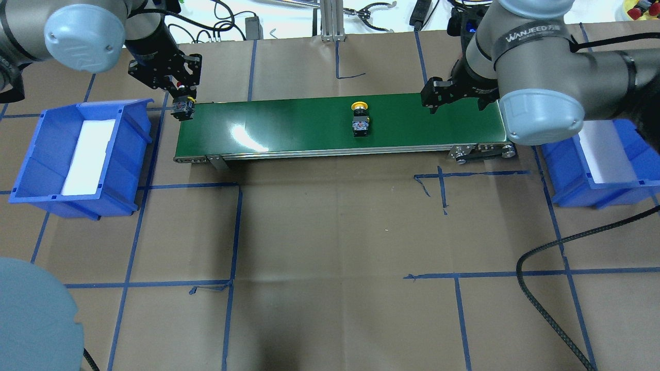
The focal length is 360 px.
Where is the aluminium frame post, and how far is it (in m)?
(332, 11), 0.971 m
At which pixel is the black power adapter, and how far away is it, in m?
(421, 9), 1.198 m
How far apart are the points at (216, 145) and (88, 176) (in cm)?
33.5
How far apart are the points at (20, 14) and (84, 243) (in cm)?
60.2
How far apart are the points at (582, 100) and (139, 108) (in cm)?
93.7
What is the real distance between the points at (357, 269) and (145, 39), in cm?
58.9
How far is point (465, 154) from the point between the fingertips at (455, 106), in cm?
20.4
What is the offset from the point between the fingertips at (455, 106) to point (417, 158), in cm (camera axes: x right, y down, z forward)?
-2.3, 8.3, 20.9
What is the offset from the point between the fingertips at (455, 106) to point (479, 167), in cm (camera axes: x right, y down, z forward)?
12.1, 10.8, 18.4
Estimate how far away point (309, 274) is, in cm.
79.3
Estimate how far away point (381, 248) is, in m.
0.807
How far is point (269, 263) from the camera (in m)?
0.805
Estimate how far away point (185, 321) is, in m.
0.768
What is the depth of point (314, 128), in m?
0.870
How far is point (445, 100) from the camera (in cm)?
62.2
